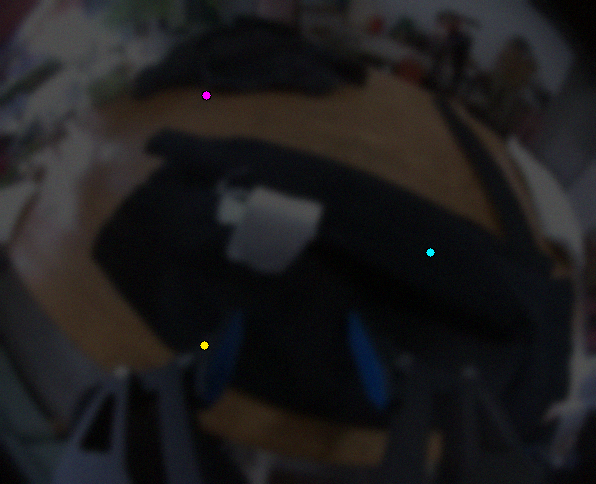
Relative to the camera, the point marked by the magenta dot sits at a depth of 10.6 in.
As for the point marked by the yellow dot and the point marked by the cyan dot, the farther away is the point marked by the cyan dot.
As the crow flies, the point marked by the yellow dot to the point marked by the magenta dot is 13.8 in.
